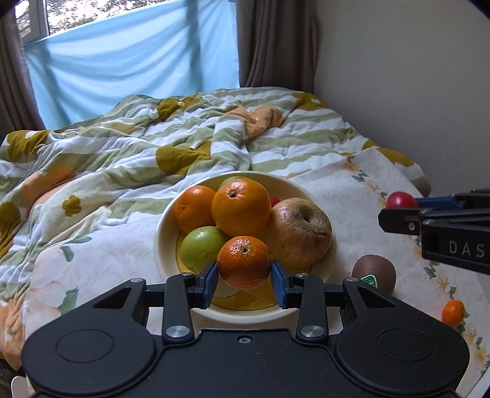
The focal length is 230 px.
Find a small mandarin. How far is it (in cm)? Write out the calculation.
Pixel: (244, 262)
Edges: (218, 271), (270, 254)
Span in the image = √((270 − 218)² + (271 − 254)²) = 55 px
True span ≈ 3.1 cm
Depth = focal length × true span / span in the image = 230 × 3.1 / 55 = 13.0 cm
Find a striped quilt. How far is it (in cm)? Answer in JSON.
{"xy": [153, 147], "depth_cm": 63.2}
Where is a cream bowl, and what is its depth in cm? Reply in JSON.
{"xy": [162, 241], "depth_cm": 23.4}
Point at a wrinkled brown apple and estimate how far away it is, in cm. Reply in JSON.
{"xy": [301, 232], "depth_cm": 19.8}
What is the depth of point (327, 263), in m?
0.21
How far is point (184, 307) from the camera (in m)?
0.08
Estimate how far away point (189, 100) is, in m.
0.98
